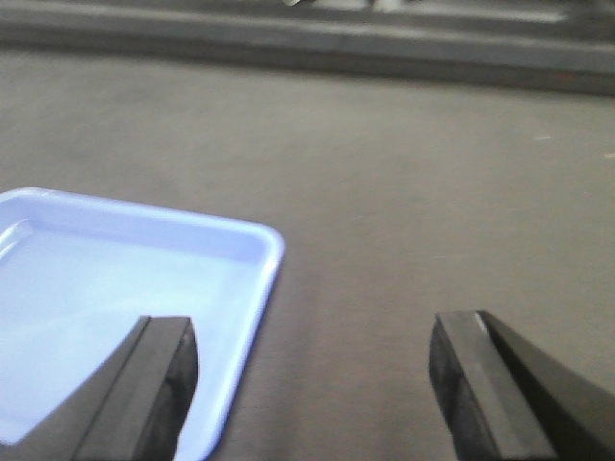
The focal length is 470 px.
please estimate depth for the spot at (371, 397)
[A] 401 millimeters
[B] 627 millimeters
A
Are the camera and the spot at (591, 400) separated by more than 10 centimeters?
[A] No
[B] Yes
A
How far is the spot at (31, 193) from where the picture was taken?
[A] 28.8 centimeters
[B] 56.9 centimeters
B
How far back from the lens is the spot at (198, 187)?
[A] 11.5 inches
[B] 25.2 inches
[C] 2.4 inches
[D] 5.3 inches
B
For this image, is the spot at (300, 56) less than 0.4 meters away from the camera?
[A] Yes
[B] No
B
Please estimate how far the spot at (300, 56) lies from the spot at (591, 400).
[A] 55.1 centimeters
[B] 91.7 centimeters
B
